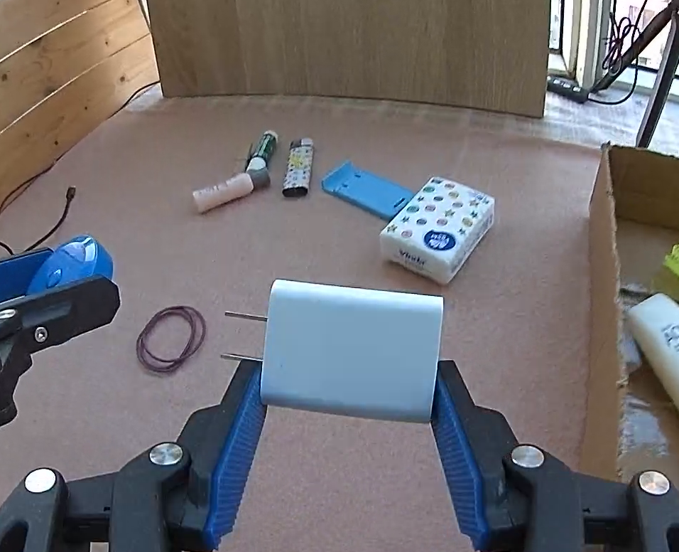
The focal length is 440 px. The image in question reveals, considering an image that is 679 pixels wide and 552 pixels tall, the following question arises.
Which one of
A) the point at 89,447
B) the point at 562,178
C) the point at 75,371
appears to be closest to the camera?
the point at 89,447

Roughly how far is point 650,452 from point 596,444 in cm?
5.0

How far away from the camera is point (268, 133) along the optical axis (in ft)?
1.424

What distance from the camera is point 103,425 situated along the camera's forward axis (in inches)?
9.84

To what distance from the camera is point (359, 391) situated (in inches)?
4.26

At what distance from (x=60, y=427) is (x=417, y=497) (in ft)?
0.794

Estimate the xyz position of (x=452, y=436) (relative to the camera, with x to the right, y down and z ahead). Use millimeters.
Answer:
(25, 36, 92)

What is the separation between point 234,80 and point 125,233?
11.39 inches

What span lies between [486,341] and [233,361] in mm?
159

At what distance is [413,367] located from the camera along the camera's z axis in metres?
0.108

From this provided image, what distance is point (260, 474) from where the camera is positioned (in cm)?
21.9

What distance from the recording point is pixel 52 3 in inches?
17.87

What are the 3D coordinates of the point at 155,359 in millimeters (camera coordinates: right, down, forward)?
(-128, 59, 281)

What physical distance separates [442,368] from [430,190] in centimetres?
22.2

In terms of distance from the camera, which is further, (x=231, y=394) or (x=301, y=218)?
(x=301, y=218)

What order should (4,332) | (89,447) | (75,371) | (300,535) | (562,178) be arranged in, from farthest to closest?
(562,178), (75,371), (89,447), (300,535), (4,332)

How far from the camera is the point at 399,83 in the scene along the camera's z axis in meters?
0.462

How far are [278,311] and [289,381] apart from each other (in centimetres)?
1.8

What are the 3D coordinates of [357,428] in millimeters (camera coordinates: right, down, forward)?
(10, 84, 230)

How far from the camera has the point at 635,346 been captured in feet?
0.701

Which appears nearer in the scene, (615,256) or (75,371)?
(615,256)

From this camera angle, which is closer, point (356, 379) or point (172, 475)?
point (172, 475)

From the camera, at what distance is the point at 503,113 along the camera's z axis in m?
0.430
